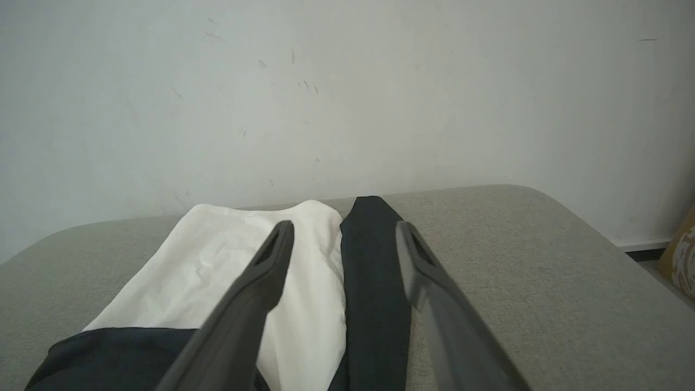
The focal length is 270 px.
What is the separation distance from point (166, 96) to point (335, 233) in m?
0.487

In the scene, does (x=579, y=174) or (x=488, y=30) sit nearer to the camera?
(x=488, y=30)

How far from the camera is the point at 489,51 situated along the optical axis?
497mm

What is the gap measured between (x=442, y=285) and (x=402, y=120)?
1.765 ft

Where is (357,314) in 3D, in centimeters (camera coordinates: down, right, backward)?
(11.4, 1.1, -25.6)

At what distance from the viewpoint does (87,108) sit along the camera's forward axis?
583 mm

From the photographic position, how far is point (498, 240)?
35.8cm

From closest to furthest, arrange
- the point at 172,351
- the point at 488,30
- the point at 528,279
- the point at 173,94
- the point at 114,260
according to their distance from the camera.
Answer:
1. the point at 172,351
2. the point at 528,279
3. the point at 114,260
4. the point at 488,30
5. the point at 173,94

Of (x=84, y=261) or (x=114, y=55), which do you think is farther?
(x=114, y=55)

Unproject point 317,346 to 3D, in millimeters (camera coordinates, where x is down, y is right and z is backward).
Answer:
(137, -26, -241)

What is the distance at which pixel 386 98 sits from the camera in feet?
1.801

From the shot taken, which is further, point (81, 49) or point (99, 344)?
point (81, 49)

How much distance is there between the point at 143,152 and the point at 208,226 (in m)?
0.362

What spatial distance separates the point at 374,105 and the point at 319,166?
0.187 meters

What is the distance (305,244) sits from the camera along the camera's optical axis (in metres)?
0.373

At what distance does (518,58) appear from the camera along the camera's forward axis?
501mm

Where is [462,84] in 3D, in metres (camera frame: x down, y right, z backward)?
(-0.221, 0.234, -0.529)

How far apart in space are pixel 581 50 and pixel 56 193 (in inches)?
51.32

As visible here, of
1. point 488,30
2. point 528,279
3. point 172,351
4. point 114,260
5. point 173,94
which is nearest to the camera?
point 172,351

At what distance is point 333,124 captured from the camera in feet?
1.908

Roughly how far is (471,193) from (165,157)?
687 mm

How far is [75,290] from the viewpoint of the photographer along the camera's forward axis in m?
0.355

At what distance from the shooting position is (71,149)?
639 mm
